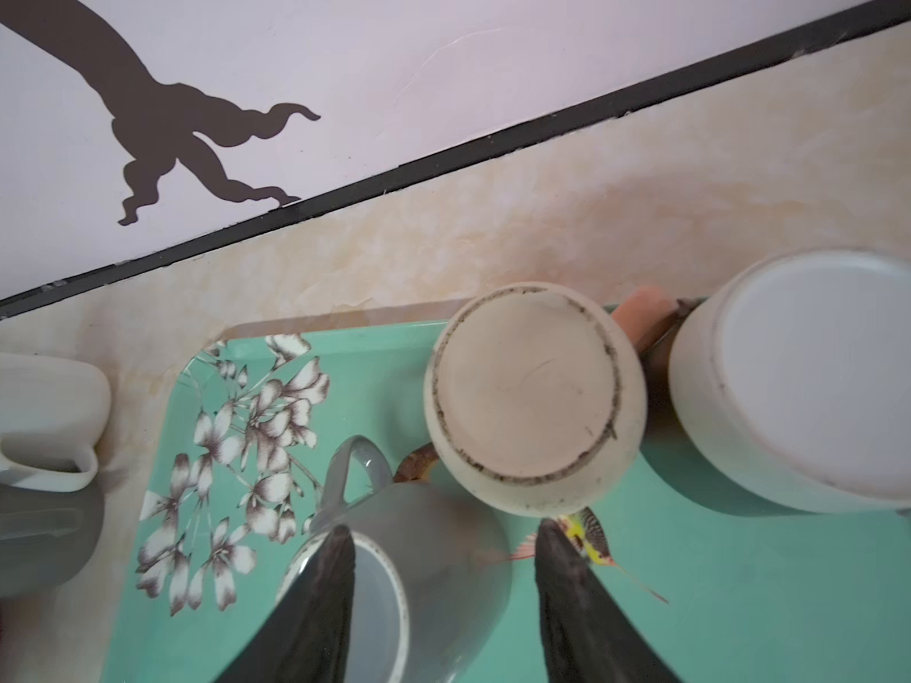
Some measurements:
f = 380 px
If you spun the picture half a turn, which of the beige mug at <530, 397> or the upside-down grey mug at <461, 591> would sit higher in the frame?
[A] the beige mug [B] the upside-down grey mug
B
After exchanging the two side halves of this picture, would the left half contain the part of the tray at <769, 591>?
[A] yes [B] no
A
